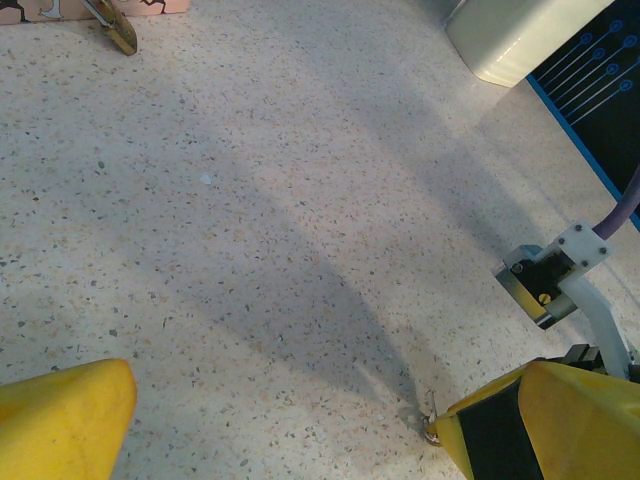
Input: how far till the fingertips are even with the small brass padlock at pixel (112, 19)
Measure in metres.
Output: About 0.235 m along the axis.
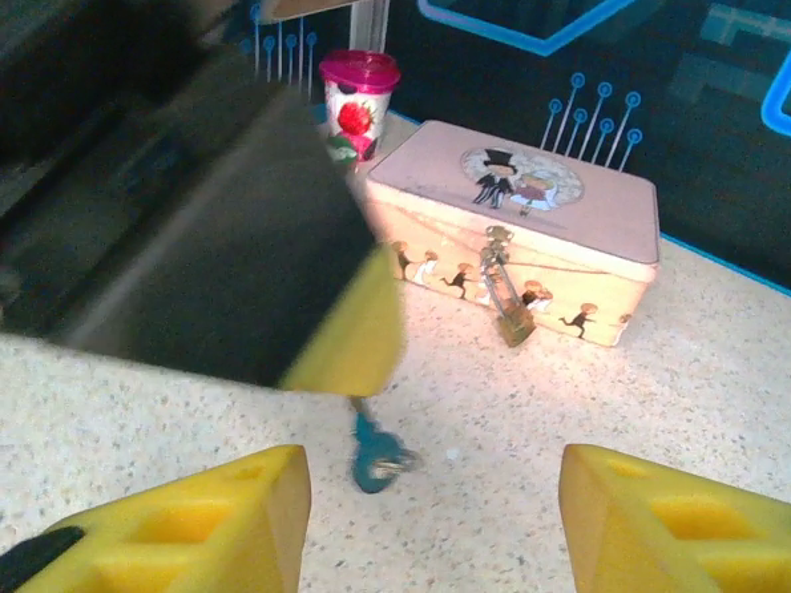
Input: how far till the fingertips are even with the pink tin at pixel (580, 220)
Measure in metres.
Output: About 0.337 m along the axis.
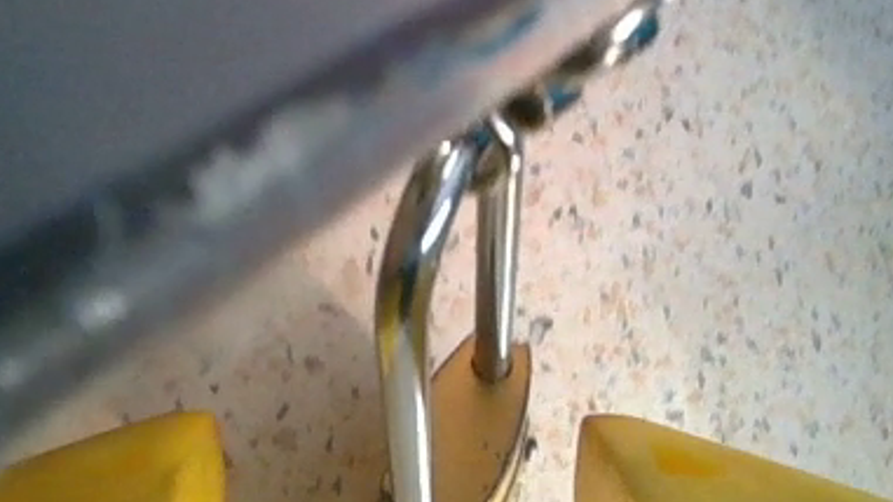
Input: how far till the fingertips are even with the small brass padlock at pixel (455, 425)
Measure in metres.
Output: About 0.015 m along the axis.
